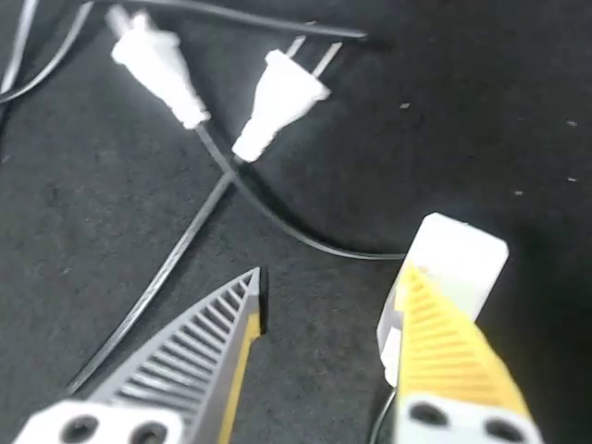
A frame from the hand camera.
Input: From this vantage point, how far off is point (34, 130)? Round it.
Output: 19 centimetres.
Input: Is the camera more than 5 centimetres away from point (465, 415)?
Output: Yes.
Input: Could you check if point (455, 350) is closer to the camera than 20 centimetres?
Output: Yes.
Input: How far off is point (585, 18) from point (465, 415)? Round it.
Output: 14 centimetres.
